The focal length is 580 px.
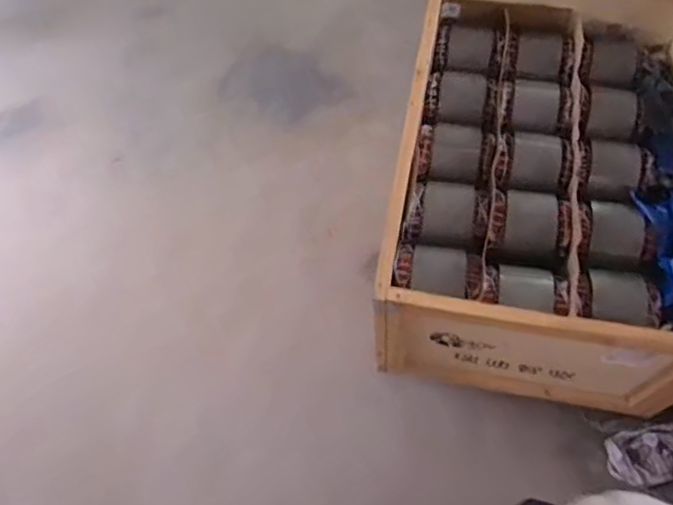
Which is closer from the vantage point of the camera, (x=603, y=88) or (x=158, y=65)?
(x=603, y=88)

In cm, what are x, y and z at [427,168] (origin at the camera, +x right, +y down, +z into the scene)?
(20.9, -19.3, 130.7)

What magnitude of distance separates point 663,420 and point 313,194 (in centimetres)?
118.9

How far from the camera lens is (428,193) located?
1.226 meters

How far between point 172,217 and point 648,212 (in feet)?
4.841

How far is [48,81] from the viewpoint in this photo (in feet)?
7.360

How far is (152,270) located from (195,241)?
174mm

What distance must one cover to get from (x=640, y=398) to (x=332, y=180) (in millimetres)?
1092

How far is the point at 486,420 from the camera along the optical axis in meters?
1.437

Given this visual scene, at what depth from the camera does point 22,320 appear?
192.0 centimetres

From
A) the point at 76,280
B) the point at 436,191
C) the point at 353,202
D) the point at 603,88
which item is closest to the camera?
the point at 436,191

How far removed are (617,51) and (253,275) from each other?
1254mm

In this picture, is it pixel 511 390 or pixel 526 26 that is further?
pixel 526 26

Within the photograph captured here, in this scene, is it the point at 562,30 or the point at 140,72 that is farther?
the point at 140,72

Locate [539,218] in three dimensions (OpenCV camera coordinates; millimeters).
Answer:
(426, -71, 1174)

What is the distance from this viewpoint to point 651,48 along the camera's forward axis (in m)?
1.499

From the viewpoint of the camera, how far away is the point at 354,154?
1.858 m

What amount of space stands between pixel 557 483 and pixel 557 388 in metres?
0.260

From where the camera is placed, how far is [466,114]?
1.370m

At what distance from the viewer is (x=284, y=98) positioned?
6.642ft

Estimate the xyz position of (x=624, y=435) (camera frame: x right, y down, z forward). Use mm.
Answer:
(706, 447, 1363)

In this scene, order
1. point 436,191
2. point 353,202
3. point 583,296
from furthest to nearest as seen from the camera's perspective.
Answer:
1. point 353,202
2. point 436,191
3. point 583,296

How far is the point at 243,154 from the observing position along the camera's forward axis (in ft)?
6.666
